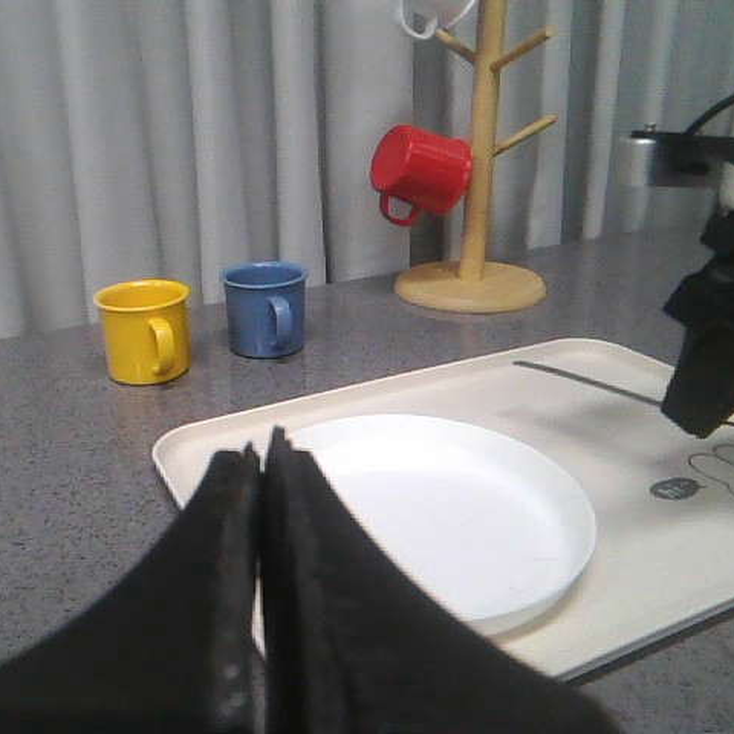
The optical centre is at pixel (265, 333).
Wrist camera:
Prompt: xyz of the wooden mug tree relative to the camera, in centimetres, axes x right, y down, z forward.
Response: (21.1, -17.5, 73.5)

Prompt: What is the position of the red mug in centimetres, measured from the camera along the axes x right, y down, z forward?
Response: (13.8, -15.0, 68.9)

